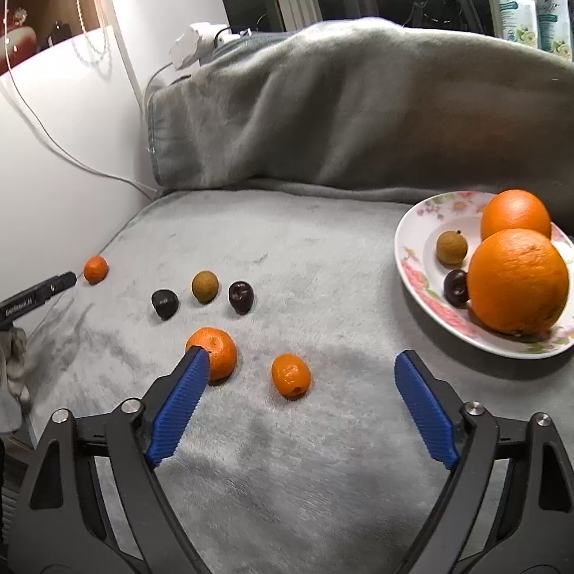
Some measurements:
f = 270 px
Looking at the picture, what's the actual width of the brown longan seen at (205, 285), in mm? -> Side to side, the width of the brown longan seen at (205, 285) is about 28 mm.
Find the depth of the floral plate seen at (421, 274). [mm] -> Seen from the camera, the floral plate seen at (421, 274) lies at a depth of 182 mm.
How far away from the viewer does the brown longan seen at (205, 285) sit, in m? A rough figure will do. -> The brown longan seen at (205, 285) has a depth from the camera of 0.23 m.
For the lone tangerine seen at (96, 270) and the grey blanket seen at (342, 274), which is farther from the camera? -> Of the lone tangerine seen at (96, 270) and the grey blanket seen at (342, 274), the one with the larger depth is the lone tangerine.
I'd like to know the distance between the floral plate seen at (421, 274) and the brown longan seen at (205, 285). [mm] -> Taking depth into account, the floral plate seen at (421, 274) and the brown longan seen at (205, 285) are 177 mm apart.
